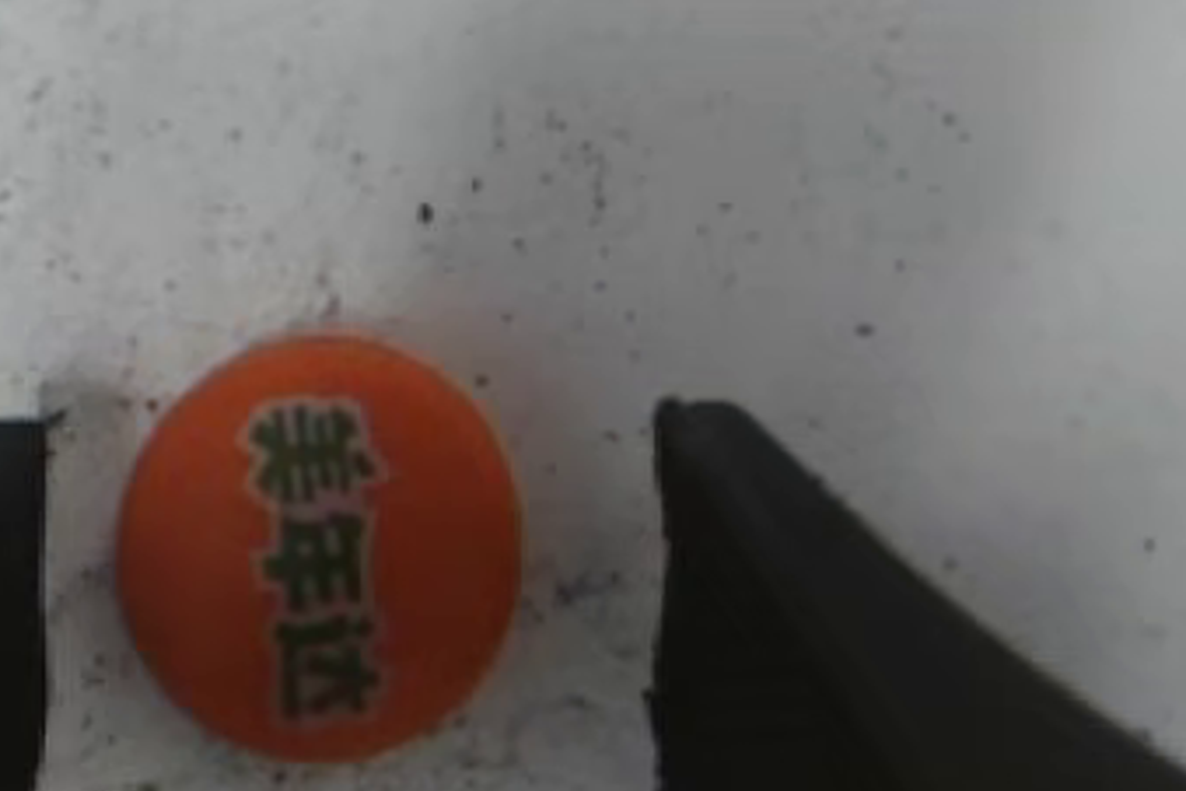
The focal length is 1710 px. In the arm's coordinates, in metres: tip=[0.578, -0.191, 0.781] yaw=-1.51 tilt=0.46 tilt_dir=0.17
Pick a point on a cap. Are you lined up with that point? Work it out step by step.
Cap: pixel (316, 544)
Spot straight below the gripper: (351, 553)
Gap right in the picture ≈ -0.003 m
Gap up in the picture ≈ 0.001 m
Picture right, in the arm's axes = (cos(yaw), sin(yaw)) = (cos(-1.51), sin(-1.51)) = (0.061, -0.998)
Picture up, in the arm's axes = (-sin(yaw), cos(yaw)) = (0.998, 0.061)
Move = gap right × picture right + gap up × picture up = -0.003 × (0.061, -0.998) + 0.001 × (0.998, 0.061) = (0.001, 0.003) m
Goal = tip + move = (0.578, -0.191) + (0.001, 0.003) = (0.579, -0.188) m
Length of the move = √(0.001² + 0.003²) = 0.003 m
Lined up (within 0.02 m)? 0.003 < 0.02, so yes
